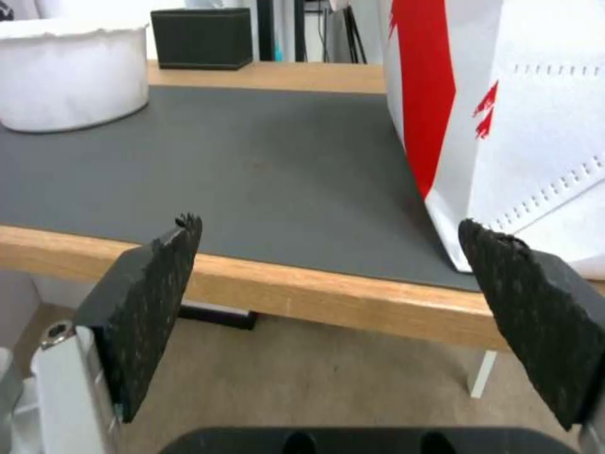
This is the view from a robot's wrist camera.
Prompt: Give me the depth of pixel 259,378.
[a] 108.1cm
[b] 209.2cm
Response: a

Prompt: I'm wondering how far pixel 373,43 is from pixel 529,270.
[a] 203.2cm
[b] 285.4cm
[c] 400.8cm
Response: b

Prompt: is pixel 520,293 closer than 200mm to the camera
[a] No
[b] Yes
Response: b

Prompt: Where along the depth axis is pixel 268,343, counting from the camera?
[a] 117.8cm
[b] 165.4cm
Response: a

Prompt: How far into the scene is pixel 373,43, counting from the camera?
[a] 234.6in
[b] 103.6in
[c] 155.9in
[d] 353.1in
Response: b

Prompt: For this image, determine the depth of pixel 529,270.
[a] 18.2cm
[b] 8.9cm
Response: b

